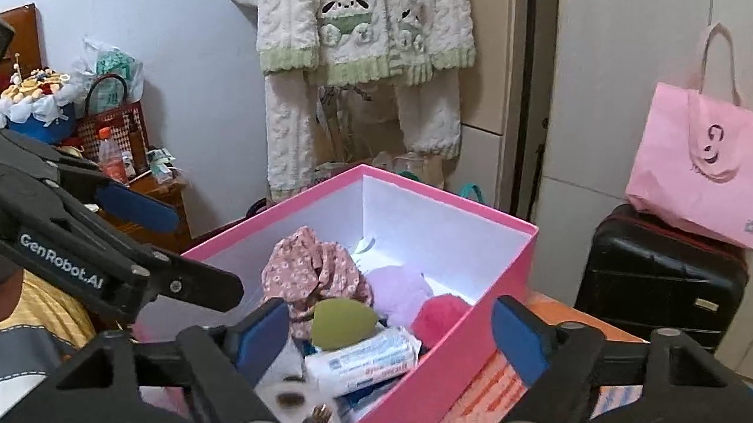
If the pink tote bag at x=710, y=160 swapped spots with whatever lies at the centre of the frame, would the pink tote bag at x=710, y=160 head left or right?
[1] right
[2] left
[2] left
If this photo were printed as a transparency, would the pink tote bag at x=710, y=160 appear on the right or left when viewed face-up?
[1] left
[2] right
[2] right
